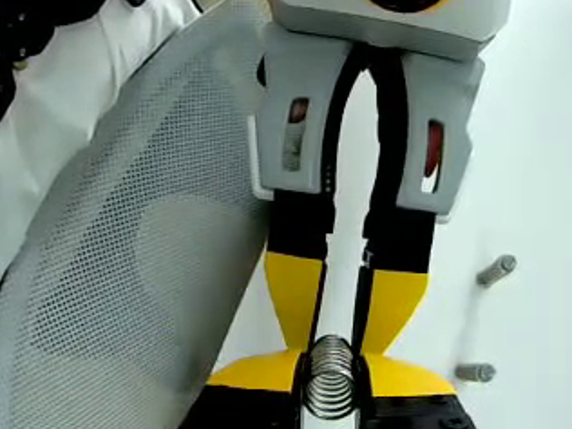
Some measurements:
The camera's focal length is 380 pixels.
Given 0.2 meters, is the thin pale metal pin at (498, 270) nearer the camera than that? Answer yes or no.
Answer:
No.
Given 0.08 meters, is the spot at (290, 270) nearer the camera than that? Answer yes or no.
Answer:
No.
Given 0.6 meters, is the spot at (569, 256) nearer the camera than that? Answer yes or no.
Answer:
Yes.
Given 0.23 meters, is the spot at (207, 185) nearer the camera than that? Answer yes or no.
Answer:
No.
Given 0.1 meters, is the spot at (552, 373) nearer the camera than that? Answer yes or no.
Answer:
No.
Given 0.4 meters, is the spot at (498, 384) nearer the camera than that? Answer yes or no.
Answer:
Yes.
